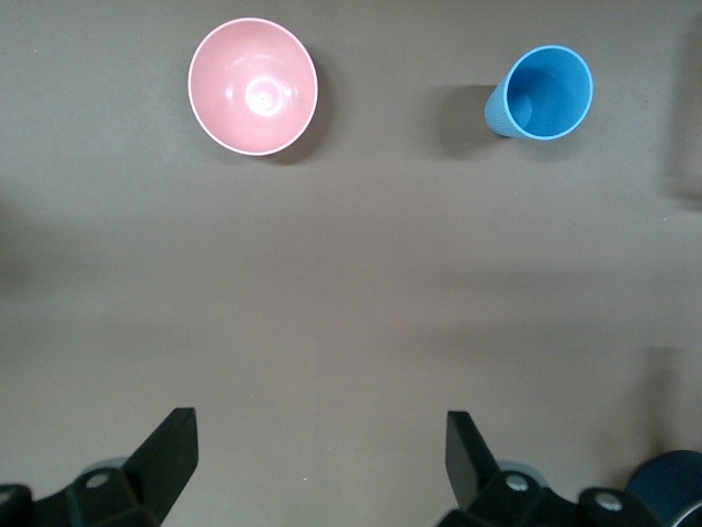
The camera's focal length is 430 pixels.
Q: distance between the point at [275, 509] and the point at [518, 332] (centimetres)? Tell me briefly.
Somewhere around 41.7cm.
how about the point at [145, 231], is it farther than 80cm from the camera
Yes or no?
No
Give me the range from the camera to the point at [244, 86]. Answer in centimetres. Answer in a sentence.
Its depth is about 47.5cm.
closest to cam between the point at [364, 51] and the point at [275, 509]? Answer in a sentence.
It's the point at [364, 51].
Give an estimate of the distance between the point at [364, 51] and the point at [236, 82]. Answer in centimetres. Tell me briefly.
Somewhere around 14.9cm.
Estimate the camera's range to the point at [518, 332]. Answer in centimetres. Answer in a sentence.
I'd estimate 53.8cm.
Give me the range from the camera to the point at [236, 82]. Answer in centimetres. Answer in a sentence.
It's 47.1cm away.
